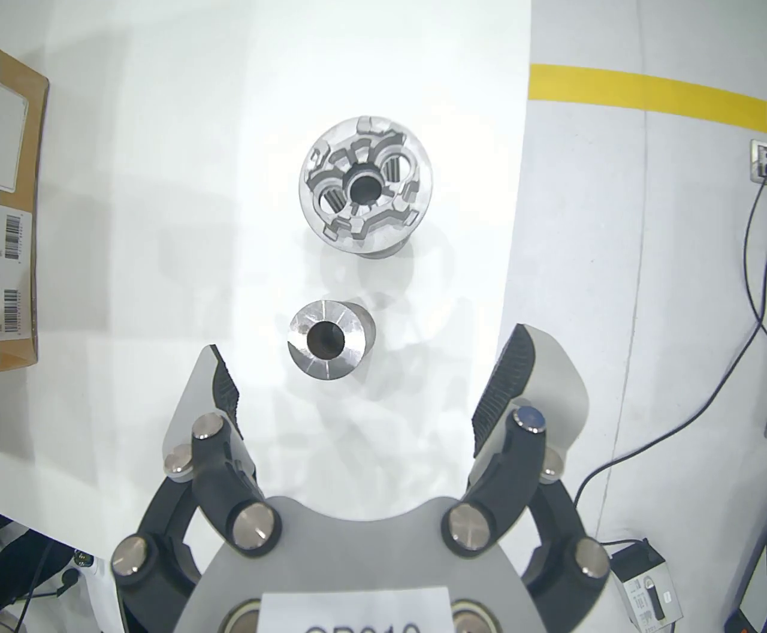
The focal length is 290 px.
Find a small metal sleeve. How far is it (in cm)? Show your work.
Position in the image: (329, 347)
Edges: (331, 300), (331, 379)
Size in pixels = 379 - 300 = 79 px
Physical size ≈ 3.8 cm
Distance from the camera = focal length · physical size / size in pixels = 290 · 3.8 / 79 = 13.9 cm
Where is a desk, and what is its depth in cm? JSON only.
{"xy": [181, 179], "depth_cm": 19.6}
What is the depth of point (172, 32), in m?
0.186
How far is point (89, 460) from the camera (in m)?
0.226
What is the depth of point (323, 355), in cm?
14.1
